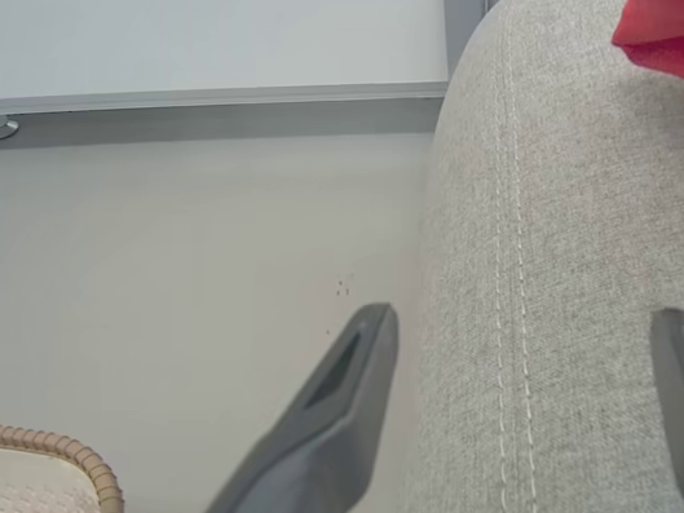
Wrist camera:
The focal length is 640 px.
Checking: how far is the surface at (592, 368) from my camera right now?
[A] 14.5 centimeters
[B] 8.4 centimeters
[A] 14.5 centimeters
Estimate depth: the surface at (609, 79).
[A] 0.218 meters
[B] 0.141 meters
[A] 0.218 meters
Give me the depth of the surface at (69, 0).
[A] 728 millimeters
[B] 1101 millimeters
[A] 728 millimeters
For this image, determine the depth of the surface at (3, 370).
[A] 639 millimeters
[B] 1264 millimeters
[A] 639 millimeters
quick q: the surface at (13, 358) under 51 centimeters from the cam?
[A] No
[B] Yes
[A] No
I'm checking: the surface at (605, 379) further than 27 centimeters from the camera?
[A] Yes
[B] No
[B] No
